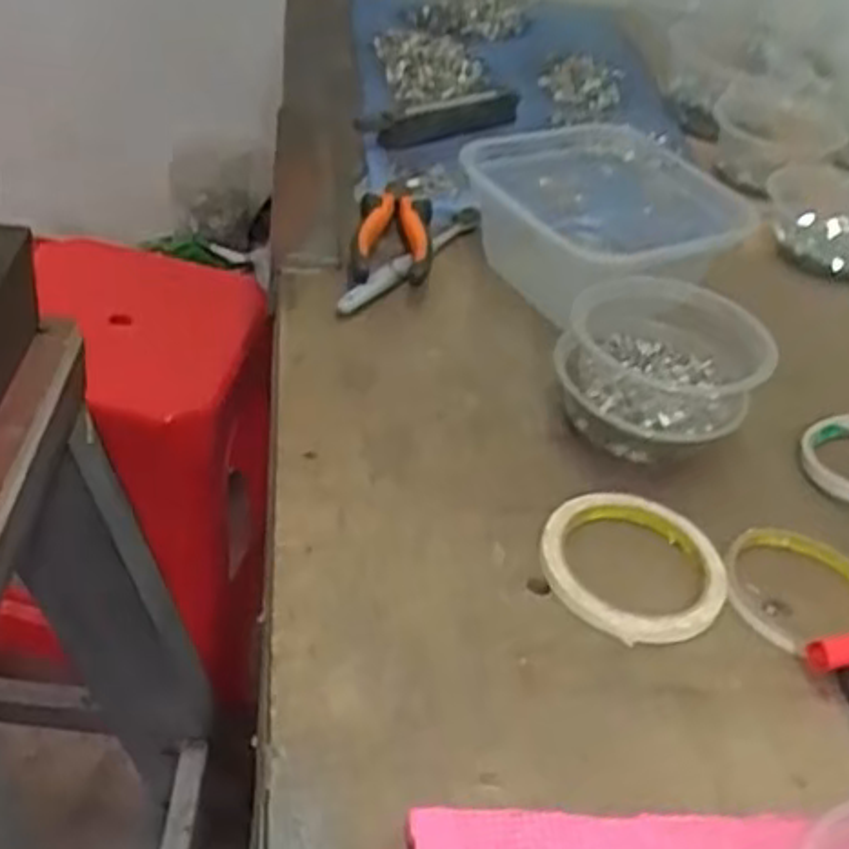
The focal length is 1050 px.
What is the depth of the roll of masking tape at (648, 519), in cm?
56.1
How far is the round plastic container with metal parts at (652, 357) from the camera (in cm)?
63.2
